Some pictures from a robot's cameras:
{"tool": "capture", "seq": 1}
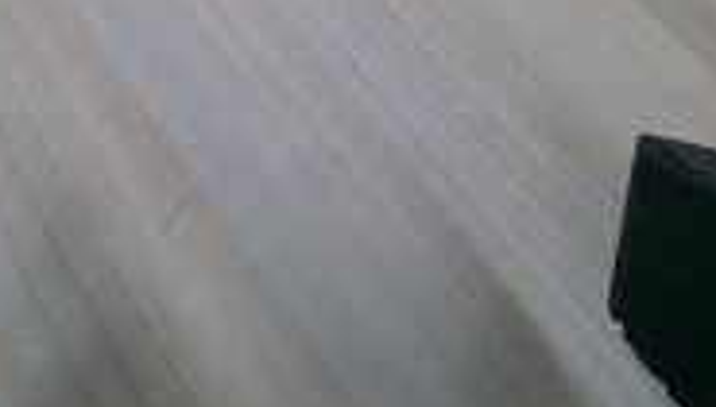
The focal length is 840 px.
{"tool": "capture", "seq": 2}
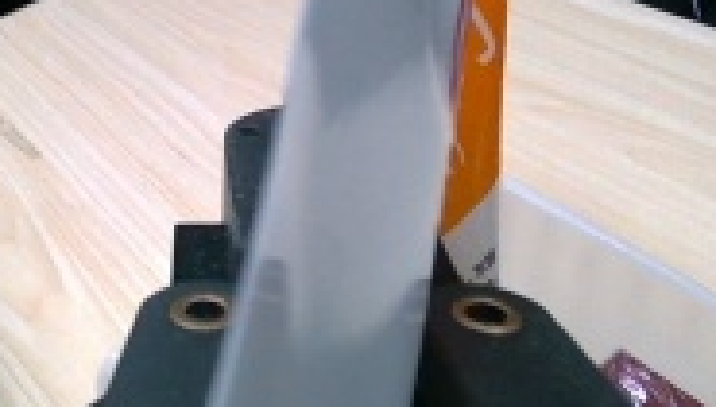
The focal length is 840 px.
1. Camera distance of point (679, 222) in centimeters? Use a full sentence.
The distance from the camera to point (679, 222) is 36.6 centimeters.
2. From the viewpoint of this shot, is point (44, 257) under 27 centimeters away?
no
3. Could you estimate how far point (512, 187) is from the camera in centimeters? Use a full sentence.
The distance from the camera to point (512, 187) is 38.7 centimeters.
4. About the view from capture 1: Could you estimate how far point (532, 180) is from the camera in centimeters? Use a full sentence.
The z-distance from the camera to point (532, 180) is 13.3 centimeters.
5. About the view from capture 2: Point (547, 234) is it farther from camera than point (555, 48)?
no
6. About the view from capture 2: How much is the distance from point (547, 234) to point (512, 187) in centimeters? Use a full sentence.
distance from point (547, 234) to point (512, 187) is roughly 13.9 centimeters
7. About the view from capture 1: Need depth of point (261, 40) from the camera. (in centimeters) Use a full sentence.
Seen from the camera, point (261, 40) lies at a depth of 13.6 centimeters.
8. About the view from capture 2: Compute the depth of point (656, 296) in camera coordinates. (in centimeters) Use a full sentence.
Point (656, 296) has a depth from the camera of 23.8 centimeters.
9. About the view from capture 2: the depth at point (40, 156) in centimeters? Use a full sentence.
The distance from the camera to point (40, 156) is 42.2 centimeters.
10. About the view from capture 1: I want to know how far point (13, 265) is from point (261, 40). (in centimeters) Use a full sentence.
The distance separating point (13, 265) and point (261, 40) is roughly 5.3 centimeters.
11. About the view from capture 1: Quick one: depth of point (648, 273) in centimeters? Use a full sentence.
The distance between the camera and point (648, 273) comes out to 9.6 centimeters.
